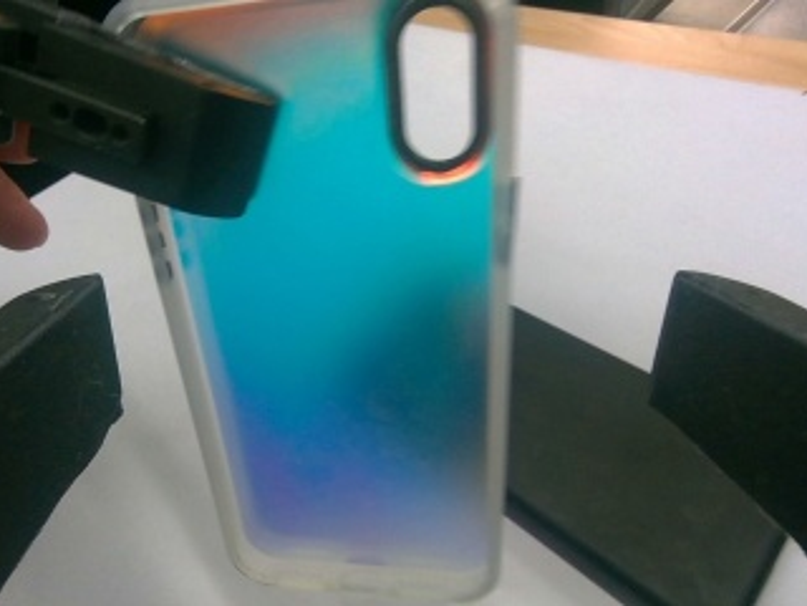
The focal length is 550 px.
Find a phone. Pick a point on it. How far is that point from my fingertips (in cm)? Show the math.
Where the fingertips would meet: pixel (388, 334), depth ~ 11.2 cm
Phone: pixel (336, 294), depth ~ 10.1 cm
Ahead = object depth - fingertip depth = 10.1 - 11.2 = -1.1 cm
Right of the fingertips ~ -1.0 cm
Down from the fingertips ~ -0.8 cm
Total distance = sqrt(ahead**2 + right**2 + down**2) = sqrt((-1.1)**2 + (-1.0)**2 + (-0.8)**2) = 1.7 cm
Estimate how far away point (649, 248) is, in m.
0.265
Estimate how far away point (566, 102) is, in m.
0.362
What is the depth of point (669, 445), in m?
0.192
